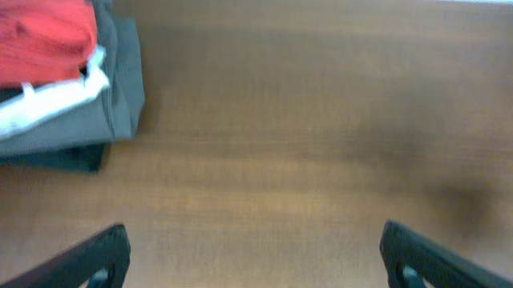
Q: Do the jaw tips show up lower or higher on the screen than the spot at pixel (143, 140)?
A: Lower.
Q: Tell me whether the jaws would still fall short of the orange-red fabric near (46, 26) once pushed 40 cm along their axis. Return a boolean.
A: False
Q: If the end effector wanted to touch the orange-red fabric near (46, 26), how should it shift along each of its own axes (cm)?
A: 21.4 cm left, 6.5 cm up and 21.7 cm forward.
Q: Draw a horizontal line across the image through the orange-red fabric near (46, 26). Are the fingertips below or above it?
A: Below.
